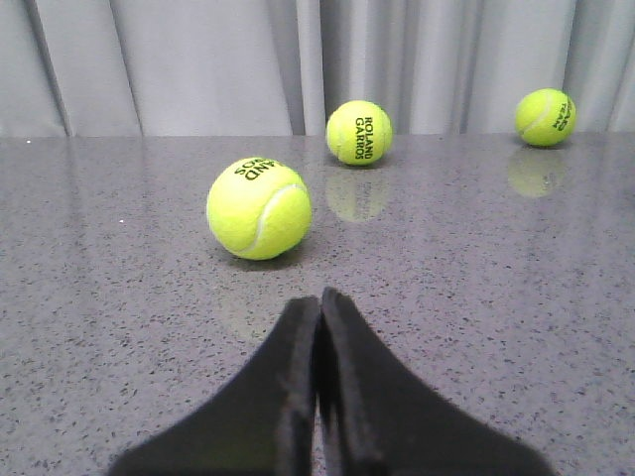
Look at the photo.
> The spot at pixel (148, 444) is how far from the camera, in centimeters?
6.1 cm
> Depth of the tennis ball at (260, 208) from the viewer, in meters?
0.298 m
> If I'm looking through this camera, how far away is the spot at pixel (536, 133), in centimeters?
55.8 cm
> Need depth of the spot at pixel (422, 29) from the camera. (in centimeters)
60.9 cm
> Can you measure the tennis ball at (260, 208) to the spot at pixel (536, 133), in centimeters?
39.5 cm
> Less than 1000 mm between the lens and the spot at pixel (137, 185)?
yes
